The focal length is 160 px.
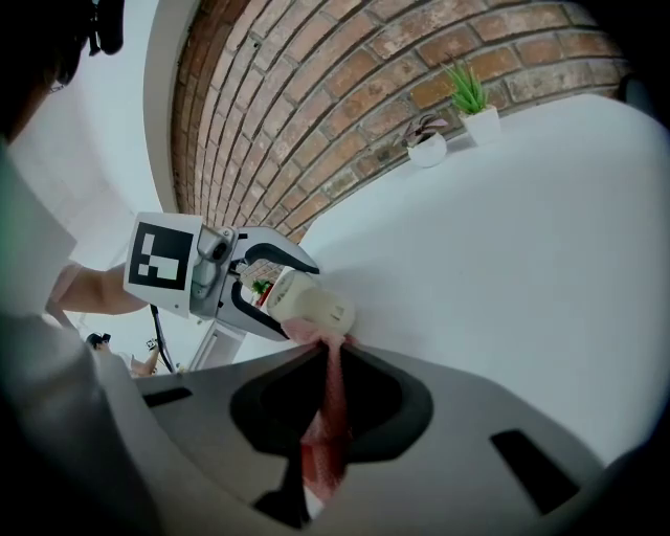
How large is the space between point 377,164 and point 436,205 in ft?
0.778

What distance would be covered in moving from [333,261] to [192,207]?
1.100m

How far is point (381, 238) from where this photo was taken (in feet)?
0.607

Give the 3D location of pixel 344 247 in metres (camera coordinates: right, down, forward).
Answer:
(0.015, -0.027, 0.239)

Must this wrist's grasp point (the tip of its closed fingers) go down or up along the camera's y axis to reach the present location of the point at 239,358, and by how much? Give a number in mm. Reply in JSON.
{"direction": "down", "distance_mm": 133}

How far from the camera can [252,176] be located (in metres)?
0.456

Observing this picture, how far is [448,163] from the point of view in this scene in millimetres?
176

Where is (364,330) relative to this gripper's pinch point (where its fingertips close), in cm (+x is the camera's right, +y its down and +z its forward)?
(3.1, -0.1, 1.4)

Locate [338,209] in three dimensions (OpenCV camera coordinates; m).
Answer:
(0.009, -0.144, 0.399)

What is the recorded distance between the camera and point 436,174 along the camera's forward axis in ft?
0.604

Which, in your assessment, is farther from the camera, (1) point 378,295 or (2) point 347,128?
(2) point 347,128

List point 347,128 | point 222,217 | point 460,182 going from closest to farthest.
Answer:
point 460,182 < point 347,128 < point 222,217

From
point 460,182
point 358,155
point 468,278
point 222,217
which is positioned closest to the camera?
point 468,278

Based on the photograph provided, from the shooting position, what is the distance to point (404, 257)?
139 mm

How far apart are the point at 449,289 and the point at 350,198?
1.177 ft

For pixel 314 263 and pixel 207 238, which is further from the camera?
pixel 314 263

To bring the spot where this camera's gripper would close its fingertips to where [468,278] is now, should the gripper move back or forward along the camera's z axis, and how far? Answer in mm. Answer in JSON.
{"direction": "back", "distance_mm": 22}

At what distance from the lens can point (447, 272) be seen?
0.099 m

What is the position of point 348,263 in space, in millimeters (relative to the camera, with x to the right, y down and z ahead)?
(17, -2, 203)

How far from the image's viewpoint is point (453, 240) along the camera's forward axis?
0.109m

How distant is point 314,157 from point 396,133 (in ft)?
0.662

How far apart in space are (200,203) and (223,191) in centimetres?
30.5

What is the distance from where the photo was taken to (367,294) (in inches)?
5.64

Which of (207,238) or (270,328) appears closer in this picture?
(207,238)

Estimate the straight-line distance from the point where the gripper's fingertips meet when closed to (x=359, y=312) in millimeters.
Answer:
43

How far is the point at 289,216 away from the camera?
21.90 inches

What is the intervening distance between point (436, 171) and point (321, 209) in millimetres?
353
